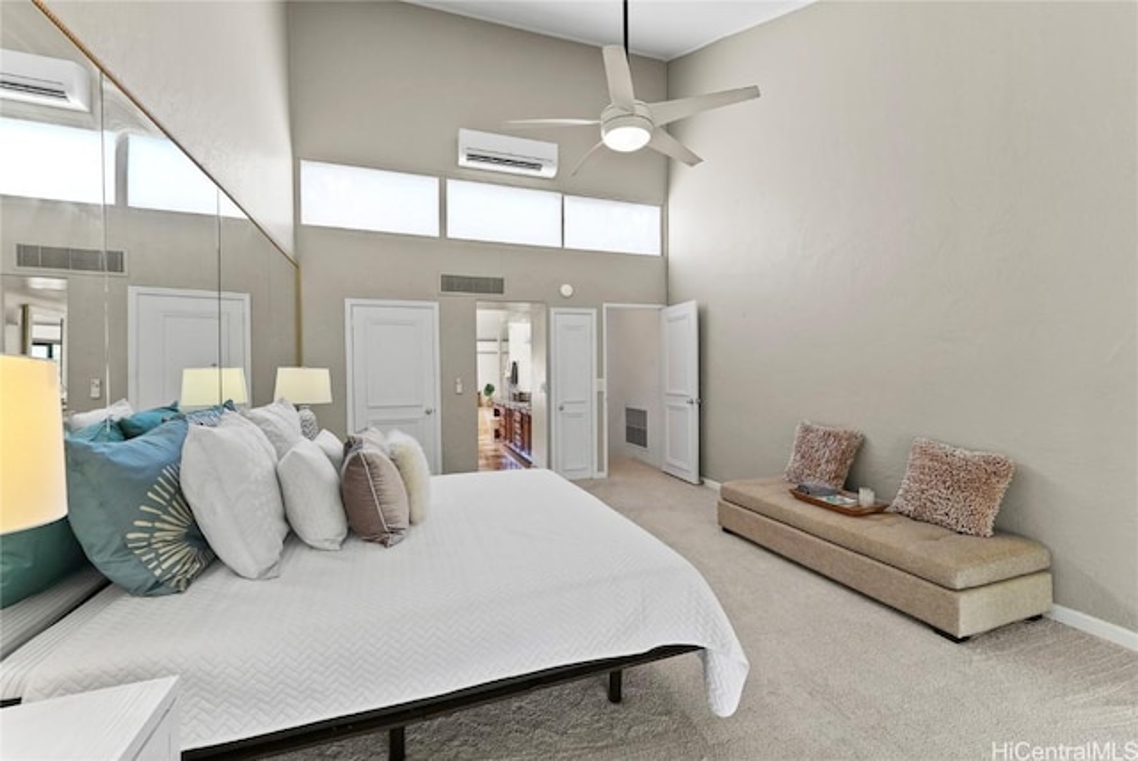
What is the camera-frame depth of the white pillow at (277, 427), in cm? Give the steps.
Opposite edges: (245, 409), (282, 457)
Real size across the view ~ 27.4 cm
Apparent size = sqrt((282 - 245)**2 + (457 - 409)**2) = 61 px
Focal length ~ 500 px
Depth = focal length * real size / apparent size = 500 * 27.4 / 61 = 224.6 cm
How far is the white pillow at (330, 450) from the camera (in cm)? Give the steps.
Opposite edges: (317, 434), (342, 463)
Real size across the view ~ 18.0 cm
Apparent size = sqrt((342 - 317)**2 + (463 - 434)**2) = 38 px
Depth = focal length * real size / apparent size = 500 * 18.0 / 38 = 236.8 cm
